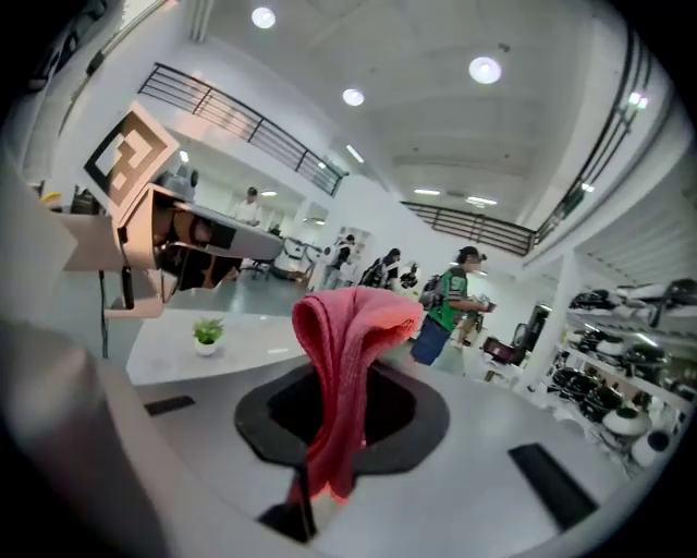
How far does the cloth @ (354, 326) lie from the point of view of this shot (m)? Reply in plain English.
Approximately 0.08 meters.

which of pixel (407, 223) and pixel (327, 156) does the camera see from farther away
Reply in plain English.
Pixel (327, 156), it's more distant.

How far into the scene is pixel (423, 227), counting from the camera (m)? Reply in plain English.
It's 3.32 meters away.

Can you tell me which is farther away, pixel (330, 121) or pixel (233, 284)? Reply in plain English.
Farther: pixel (330, 121)

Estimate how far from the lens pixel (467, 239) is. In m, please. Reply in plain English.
4.04 meters, roughly.

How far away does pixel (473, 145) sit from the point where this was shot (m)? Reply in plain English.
Roughly 3.31 meters.

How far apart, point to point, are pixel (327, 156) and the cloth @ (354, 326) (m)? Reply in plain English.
5.78 meters

